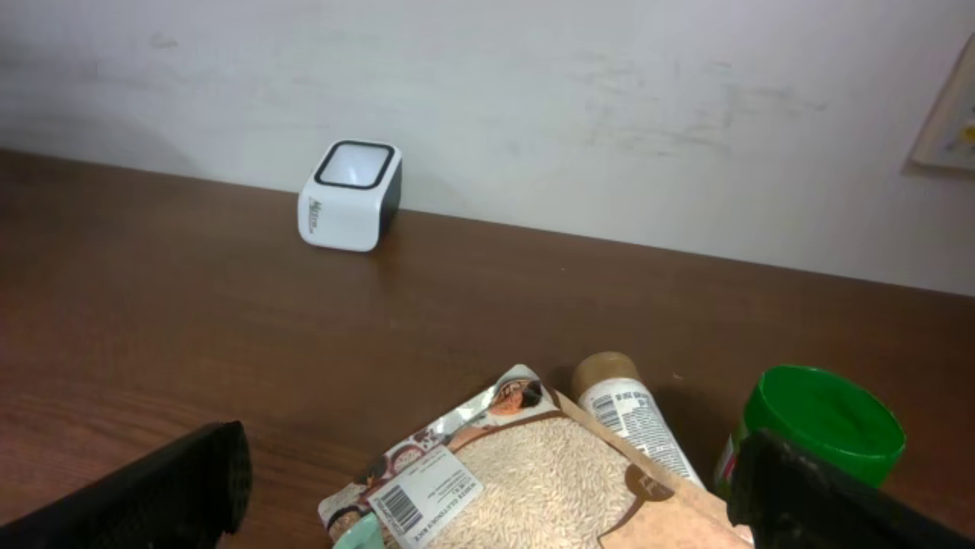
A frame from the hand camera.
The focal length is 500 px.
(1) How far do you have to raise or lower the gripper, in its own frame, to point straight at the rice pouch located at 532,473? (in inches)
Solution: Shift 5 in down.
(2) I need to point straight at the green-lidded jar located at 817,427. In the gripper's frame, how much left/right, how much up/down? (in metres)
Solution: Shift 0.16 m right and 0.10 m down.
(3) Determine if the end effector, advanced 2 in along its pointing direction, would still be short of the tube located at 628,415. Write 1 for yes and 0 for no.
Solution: 1
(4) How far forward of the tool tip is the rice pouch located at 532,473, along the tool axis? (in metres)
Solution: The rice pouch located at 532,473 is 0.12 m ahead.
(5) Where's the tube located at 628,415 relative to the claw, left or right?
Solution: Going by the photo, right.
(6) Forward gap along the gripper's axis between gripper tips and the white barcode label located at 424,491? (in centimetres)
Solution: Around 12 cm to go.
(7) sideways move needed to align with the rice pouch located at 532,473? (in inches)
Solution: Maybe 1 in right.
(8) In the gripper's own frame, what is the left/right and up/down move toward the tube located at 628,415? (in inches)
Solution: It's 3 in right and 5 in down in the gripper's frame.
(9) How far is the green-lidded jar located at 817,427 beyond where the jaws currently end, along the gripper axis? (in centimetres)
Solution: Around 12 cm forward.
